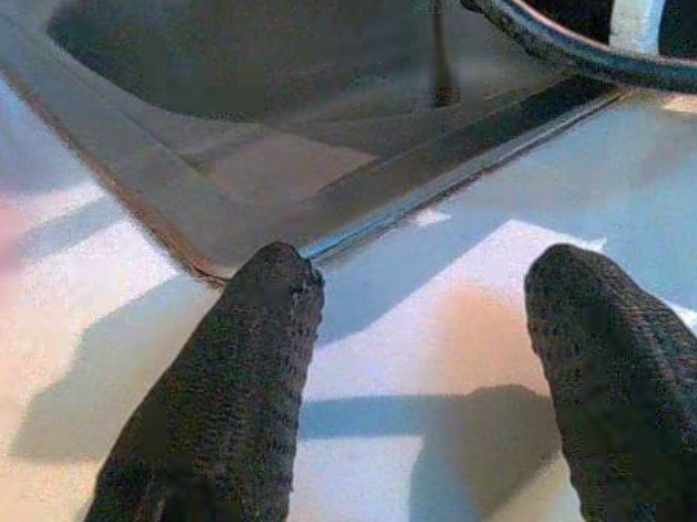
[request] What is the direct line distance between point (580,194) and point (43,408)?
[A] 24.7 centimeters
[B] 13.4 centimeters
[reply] [B] 13.4 centimeters
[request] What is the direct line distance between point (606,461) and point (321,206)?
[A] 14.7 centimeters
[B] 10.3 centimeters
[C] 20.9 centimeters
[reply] [B] 10.3 centimeters
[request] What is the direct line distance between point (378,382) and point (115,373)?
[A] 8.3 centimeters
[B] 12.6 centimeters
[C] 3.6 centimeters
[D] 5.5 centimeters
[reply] [D] 5.5 centimeters
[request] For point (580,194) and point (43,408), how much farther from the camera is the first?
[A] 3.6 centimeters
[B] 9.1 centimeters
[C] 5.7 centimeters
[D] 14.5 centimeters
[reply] [A] 3.6 centimeters
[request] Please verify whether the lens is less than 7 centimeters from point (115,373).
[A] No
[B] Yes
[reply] [A] No
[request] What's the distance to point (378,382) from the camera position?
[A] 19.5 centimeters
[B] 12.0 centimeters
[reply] [B] 12.0 centimeters
